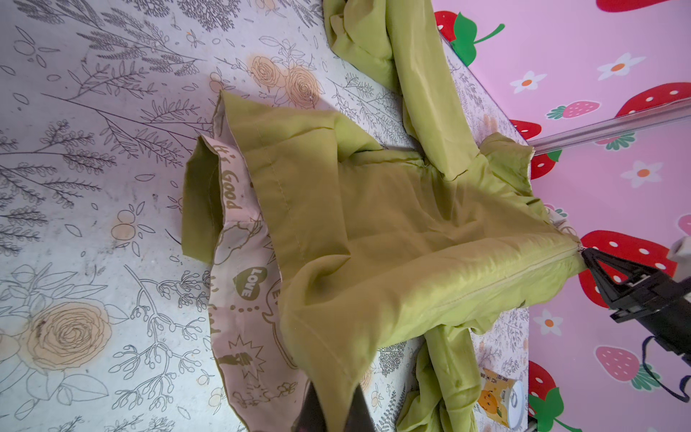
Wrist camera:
Note to self: check how much farther the surface at (545, 169) is from the camera than the surface at (412, 142). Give it in centimetres.
Answer:
34.8 cm
What's the depth of the surface at (330, 61) in this frame? Give it in centimetres.
Answer:
27.6 cm
The surface at (563, 204) further away than the surface at (389, 406)? Reply YES or NO.
Answer:
YES
Can you see whether the surface at (548, 102) or the surface at (501, 387) is farther from the camera?
Answer:
The surface at (548, 102)
What distance is there between the surface at (563, 204) and the surface at (548, 102)? Give it in centimetres.
Answer:
26.2 cm
Tell me how far it is between the surface at (412, 142) and the surface at (501, 387). Give it in centimetres.
Answer:
40.4 cm
